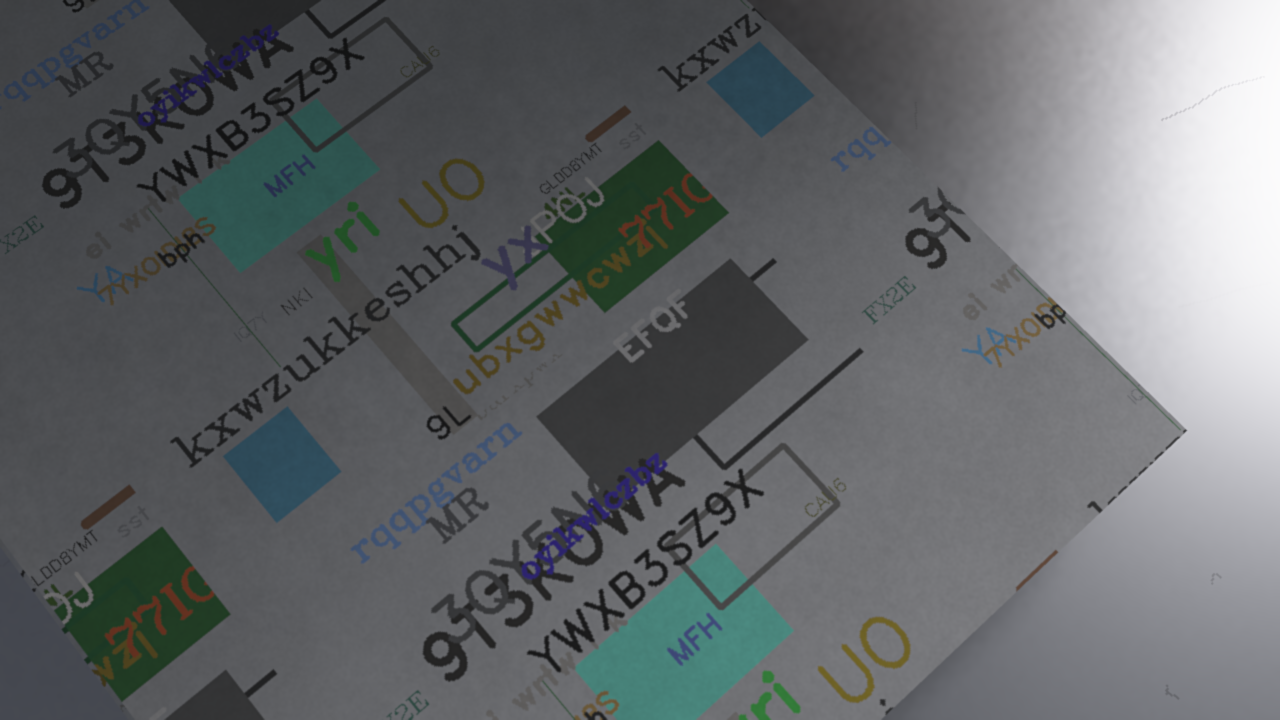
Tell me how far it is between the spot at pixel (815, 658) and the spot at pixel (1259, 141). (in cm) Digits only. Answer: 15.3
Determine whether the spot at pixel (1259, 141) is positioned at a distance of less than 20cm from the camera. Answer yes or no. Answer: No.
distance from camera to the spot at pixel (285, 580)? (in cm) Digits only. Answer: 24.2
